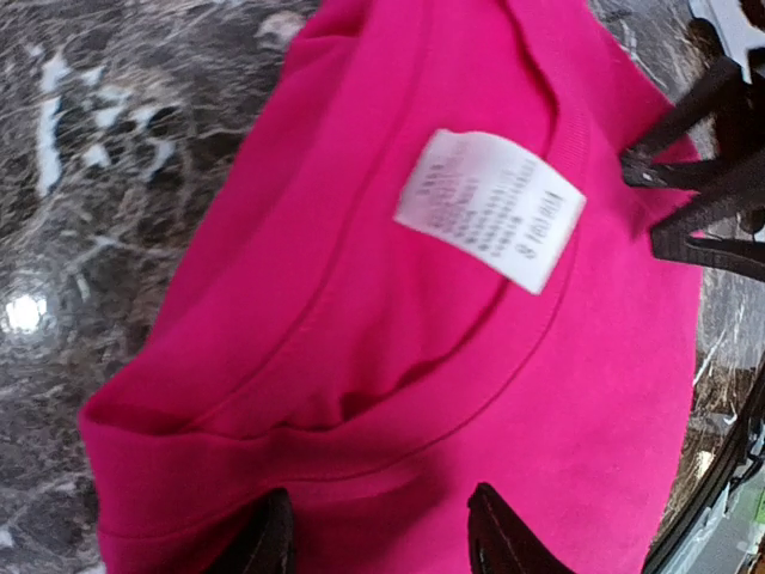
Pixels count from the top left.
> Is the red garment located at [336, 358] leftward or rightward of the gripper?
Left
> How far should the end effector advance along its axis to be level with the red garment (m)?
0.016 m
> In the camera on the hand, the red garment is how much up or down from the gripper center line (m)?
0.034 m up
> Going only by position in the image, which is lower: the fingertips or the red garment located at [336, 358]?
The fingertips
